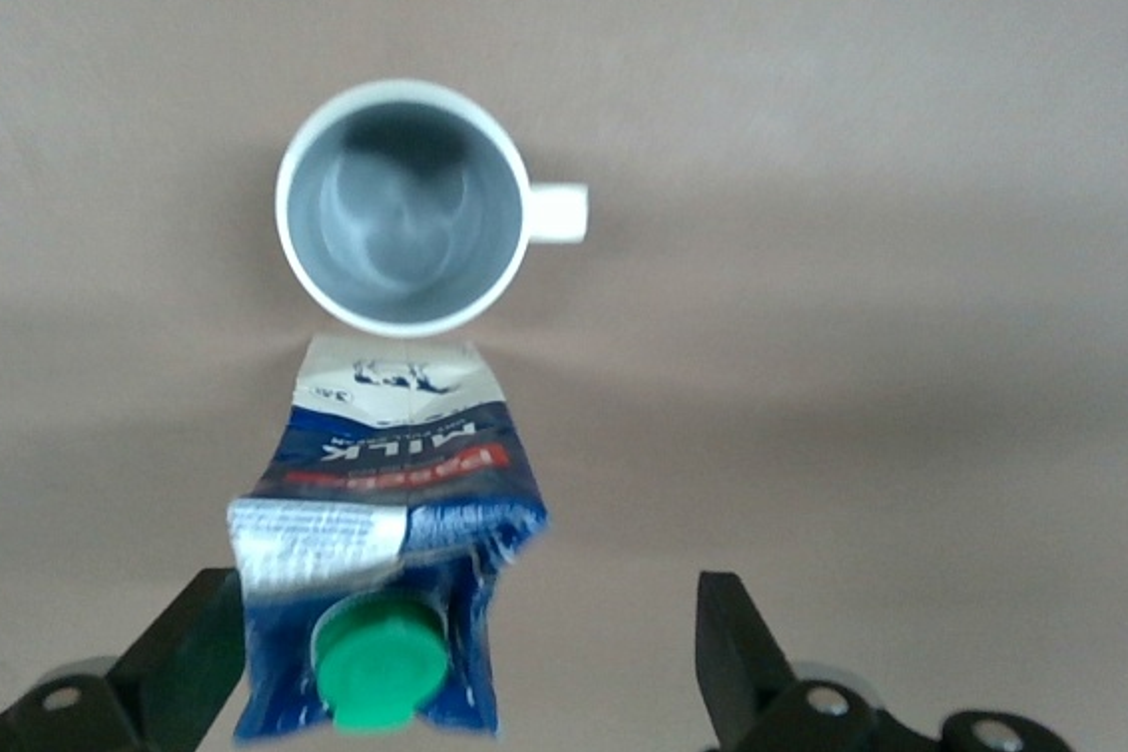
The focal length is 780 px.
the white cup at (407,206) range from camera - 13.2 in
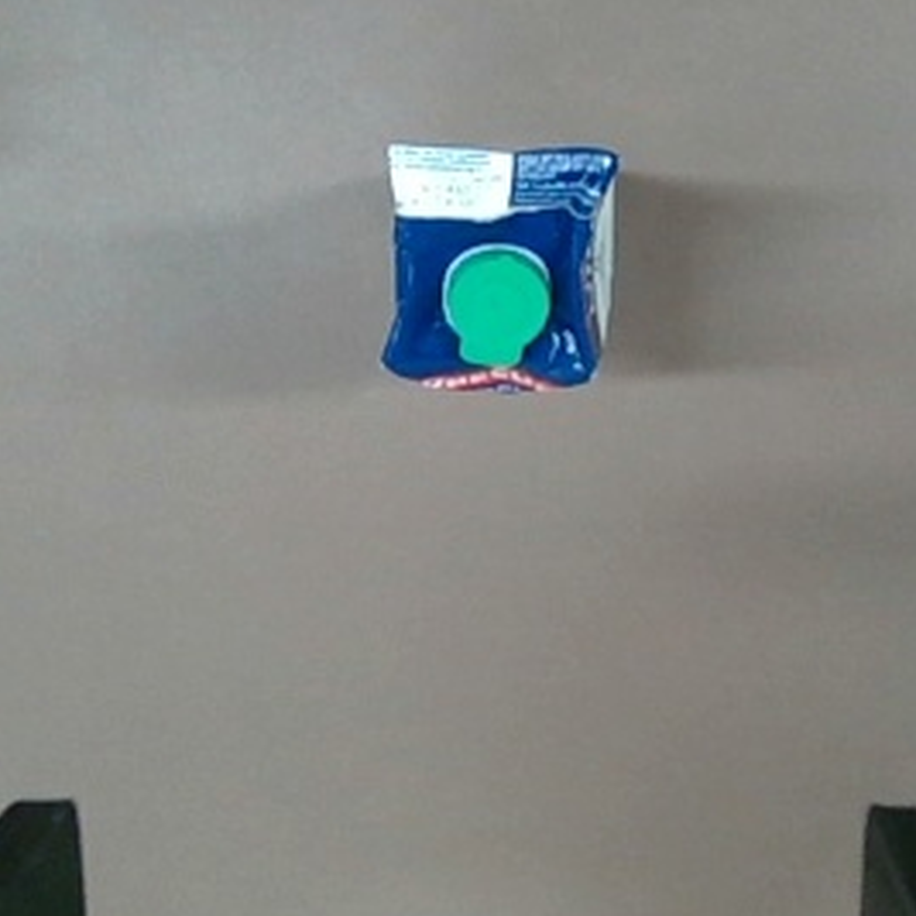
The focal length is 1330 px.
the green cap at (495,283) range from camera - 15.8 in
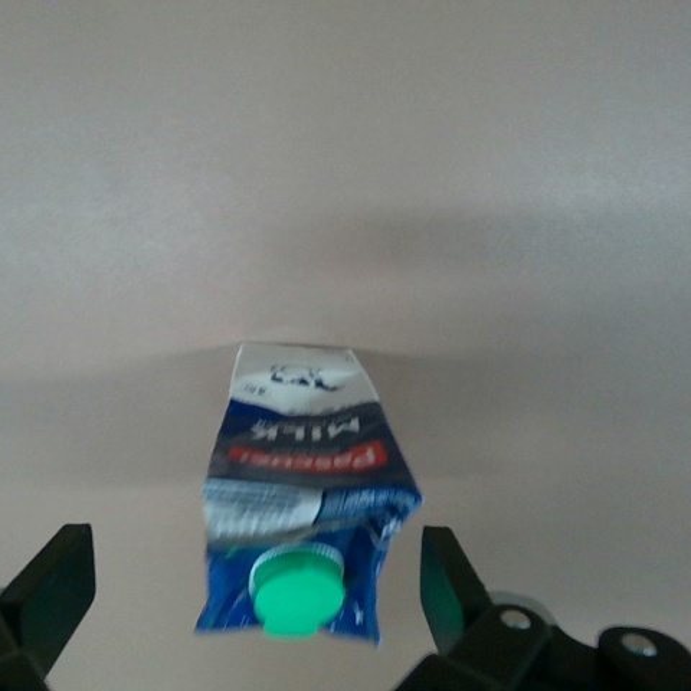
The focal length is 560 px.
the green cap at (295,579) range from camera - 7.0 in
